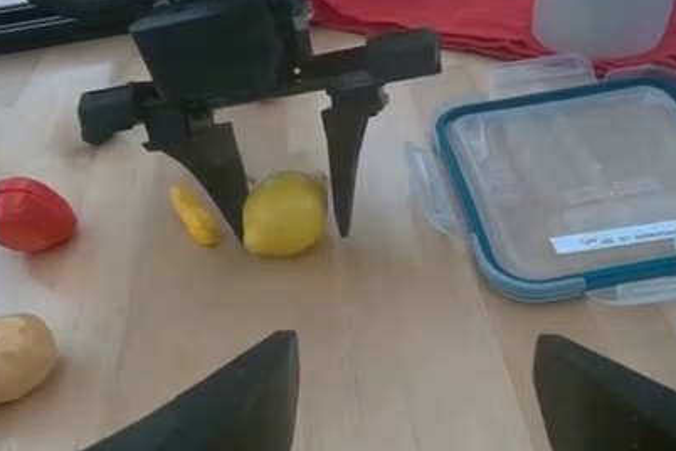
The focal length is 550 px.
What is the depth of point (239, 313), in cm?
28.9
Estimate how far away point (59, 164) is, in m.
0.401
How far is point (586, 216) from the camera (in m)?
0.298
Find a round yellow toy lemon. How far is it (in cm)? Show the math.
Location: (285, 214)
Endpoints: (242, 214), (327, 214)
Apparent span = 327 - 242 = 85 px
Physical span ≈ 4.5 cm
Distance = focal length · physical span / apparent span = 550 · 4.5 / 85 = 29.1 cm
